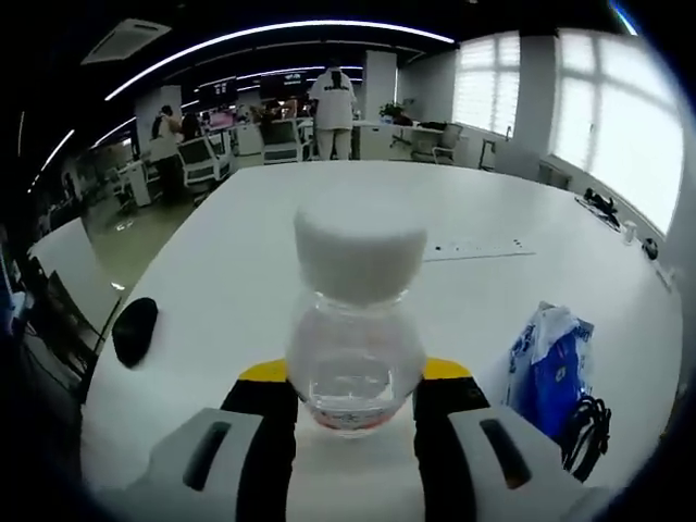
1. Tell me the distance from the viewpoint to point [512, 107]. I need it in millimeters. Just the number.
2112
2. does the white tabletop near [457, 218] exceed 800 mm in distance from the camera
No.
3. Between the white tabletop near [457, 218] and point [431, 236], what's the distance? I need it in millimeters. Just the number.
118
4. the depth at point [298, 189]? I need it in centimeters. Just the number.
54.6
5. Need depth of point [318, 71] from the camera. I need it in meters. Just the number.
3.964
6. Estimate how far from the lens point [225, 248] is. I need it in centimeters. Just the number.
34.0
